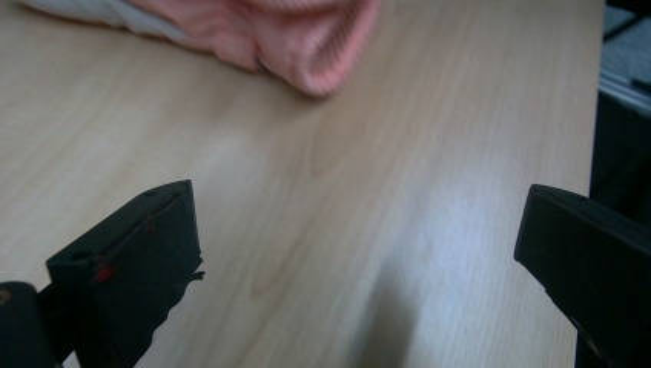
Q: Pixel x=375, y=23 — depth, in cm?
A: 20.5
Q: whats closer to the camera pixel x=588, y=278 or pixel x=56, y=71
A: pixel x=588, y=278
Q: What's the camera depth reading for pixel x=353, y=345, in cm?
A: 12.8
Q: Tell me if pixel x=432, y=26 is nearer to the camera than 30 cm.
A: Yes
